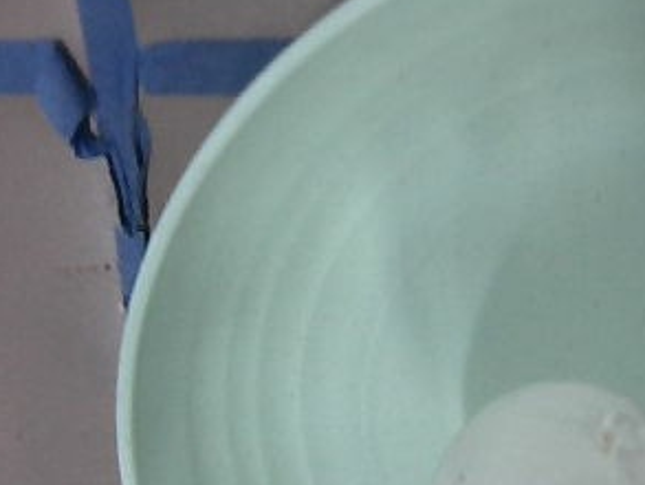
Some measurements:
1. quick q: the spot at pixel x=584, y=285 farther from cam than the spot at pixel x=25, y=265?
no
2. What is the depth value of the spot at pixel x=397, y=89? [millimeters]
about 173 mm
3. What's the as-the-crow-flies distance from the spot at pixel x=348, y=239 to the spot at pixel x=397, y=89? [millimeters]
about 31 mm
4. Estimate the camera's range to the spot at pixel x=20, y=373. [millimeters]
about 223 mm
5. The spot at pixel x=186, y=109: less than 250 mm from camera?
yes
